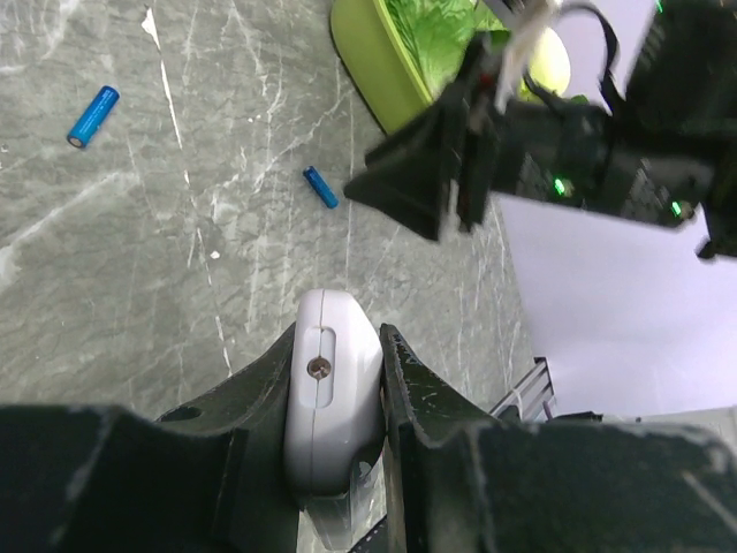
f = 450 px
Tell me which of the surface at <633, 392> and the surface at <311, 122> sits nearer to the lens.
surface at <311, 122>
Check if the surface at <571, 180> is closer to camera than the surface at <503, 366>. Return a boolean.
True
Can you tell how far the surface at <480, 439> is from the camera (mm)? Leave out the unit.
34
